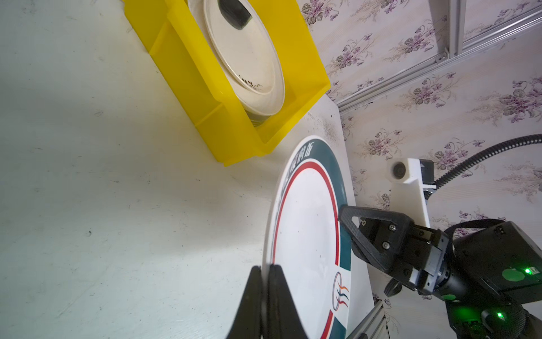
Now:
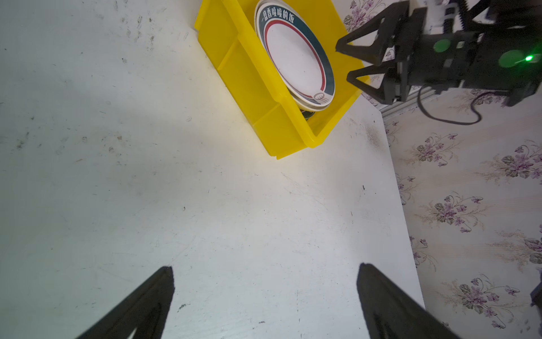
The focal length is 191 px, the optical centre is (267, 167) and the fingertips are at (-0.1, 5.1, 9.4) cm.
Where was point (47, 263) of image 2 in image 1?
out of view
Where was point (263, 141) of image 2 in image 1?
[208, 144]
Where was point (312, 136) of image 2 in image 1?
[260, 144]
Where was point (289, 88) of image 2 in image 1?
[235, 85]
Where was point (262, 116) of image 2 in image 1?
[205, 115]
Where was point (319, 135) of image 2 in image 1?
[269, 142]
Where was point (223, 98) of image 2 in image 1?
[160, 89]
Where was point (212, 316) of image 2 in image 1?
out of view
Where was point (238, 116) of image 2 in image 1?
[177, 112]
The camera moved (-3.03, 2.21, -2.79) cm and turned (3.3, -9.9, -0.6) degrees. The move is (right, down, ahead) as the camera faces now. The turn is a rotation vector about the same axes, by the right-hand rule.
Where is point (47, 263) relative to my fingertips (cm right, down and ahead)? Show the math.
In image 1: out of view, so can't triangulate
Depth ≈ 14.9 cm
Right of the camera ≈ -17.3 cm
Down from the camera ≈ 7.1 cm
From the fingertips = (right, down, depth) − fingertips = (-17.3, 7.1, 14.9) − (-0.1, 5.1, 9.4) = (-17.2, 2.0, 5.5) cm
Between the fingers? no
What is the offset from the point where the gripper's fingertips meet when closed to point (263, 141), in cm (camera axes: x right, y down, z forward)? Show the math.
In image 1: (208, 144)
Lens distortion: small
With the camera's turn undone = (208, 144) rotated by (-3.3, 9.9, 0.6) degrees = (243, 155)
Parallax in x = 243 − 263 = -20 px
Pixels from centre = 243 − 267 = -24 px
Depth = (focal length × move right − pixels from centre × move ahead) ÷ parallax = (191 × (-3.03) − (-24) × (-2.79)) ÷ (-20) = (-578.73 − 66.96) ÷ (-20) = -645.69 ÷ (-20) = 32.3 cm
Right of the camera ≈ -0.7 cm
Down from the camera ≈ -4.0 cm
From the fingertips = (right, down, depth) − fingertips = (-0.7, -4.0, 32.3) − (-0.1, 5.1, 9.4) = (-0.6, -9.1, 22.9) cm
Between the fingers? no
